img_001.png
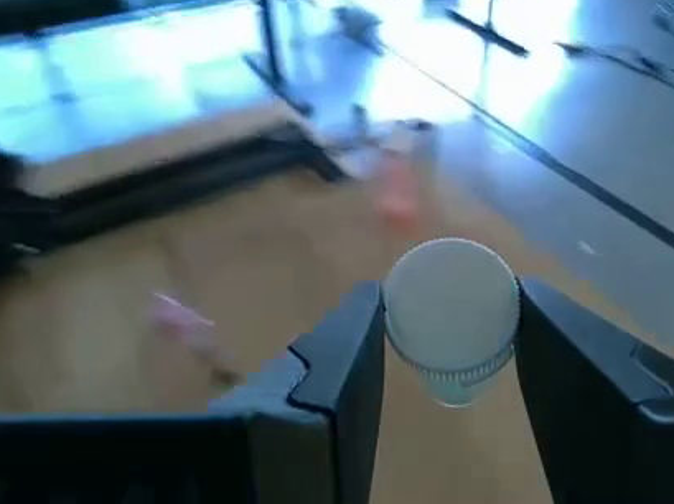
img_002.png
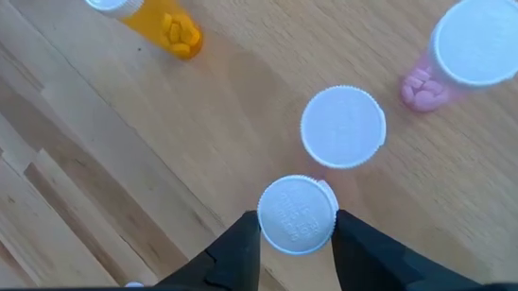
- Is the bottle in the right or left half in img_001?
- Right.
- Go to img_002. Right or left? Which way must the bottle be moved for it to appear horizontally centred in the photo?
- Right.
